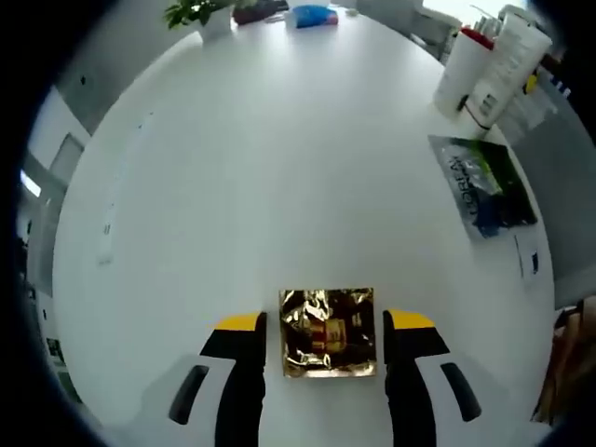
Please tell me whether the square gold foil packet @ (329, 331) or the surface at (372, 111) is farther from the camera.
The surface at (372, 111)
So how far away from us is the surface at (198, 341) in this picture in centimeters?
11.3 cm
Can you tell how far the surface at (403, 277) is from the camera in centimeters?
12.7 cm
the surface at (415, 246) further from lens than the round white bench @ (270, 176)
Write 1 for yes and 0 for no.
0
i need the depth for the surface at (445, 252)
(Unit: centimeters)
13.0 cm
Checking: how far is the surface at (203, 234) from my camera right now in centimeters?
14.0 cm
